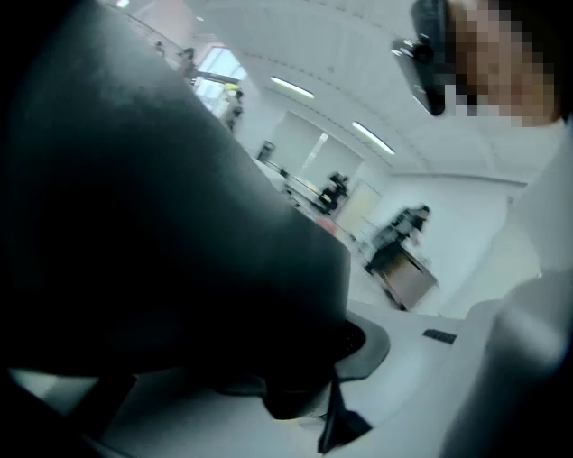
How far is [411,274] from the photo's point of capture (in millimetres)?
1626

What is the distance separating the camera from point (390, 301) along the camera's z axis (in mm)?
1813

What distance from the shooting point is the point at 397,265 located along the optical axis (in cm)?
198.3

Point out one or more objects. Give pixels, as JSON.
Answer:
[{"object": "nozzle", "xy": [161, 233]}]

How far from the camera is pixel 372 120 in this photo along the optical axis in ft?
7.952

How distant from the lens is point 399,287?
5.672 ft
